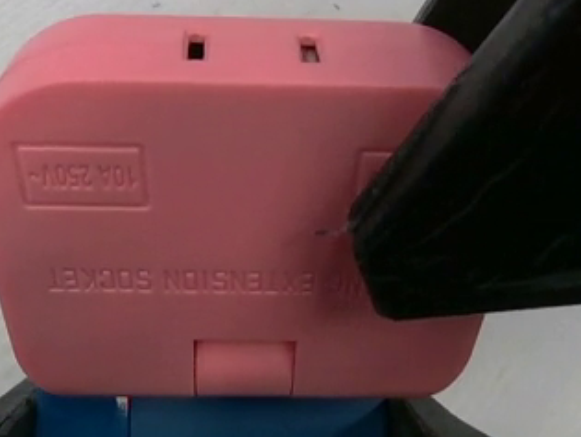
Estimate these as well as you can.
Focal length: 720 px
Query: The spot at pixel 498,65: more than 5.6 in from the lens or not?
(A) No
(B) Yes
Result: A
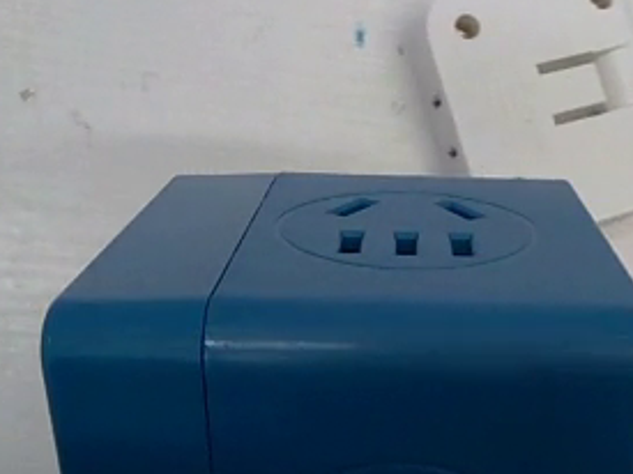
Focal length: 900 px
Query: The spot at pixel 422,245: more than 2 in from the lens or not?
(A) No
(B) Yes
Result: B
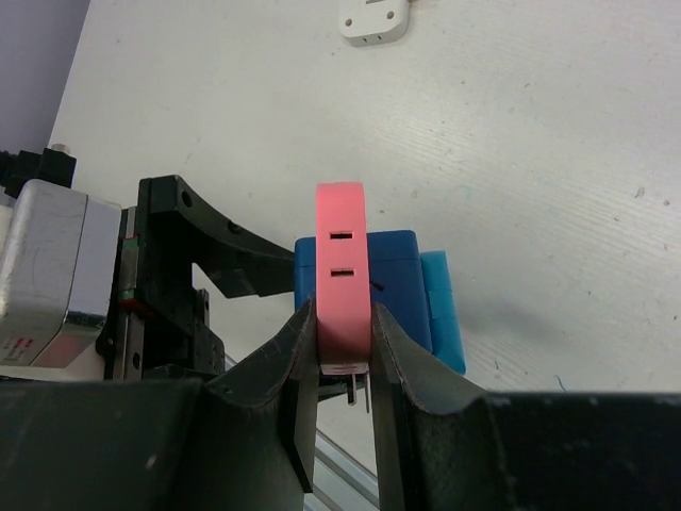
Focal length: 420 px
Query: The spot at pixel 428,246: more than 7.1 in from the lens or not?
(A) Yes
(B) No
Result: A
